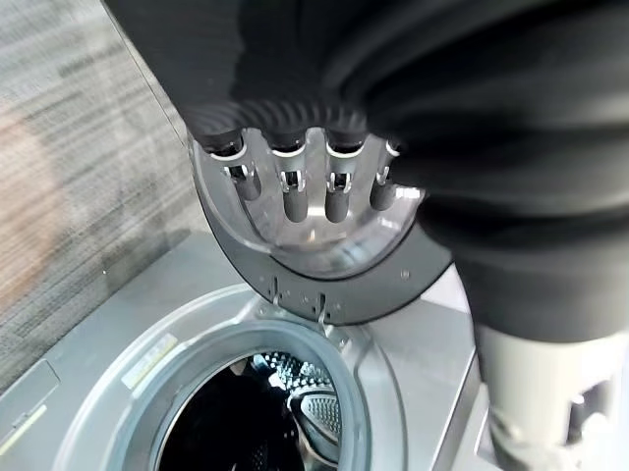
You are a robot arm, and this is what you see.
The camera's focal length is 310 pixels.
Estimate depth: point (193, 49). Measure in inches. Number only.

2.6

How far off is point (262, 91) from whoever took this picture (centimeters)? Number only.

7.8

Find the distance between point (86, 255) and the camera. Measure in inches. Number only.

20.9

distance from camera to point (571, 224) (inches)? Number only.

2.1

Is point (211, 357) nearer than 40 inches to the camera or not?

yes

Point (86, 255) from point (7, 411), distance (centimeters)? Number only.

24.7

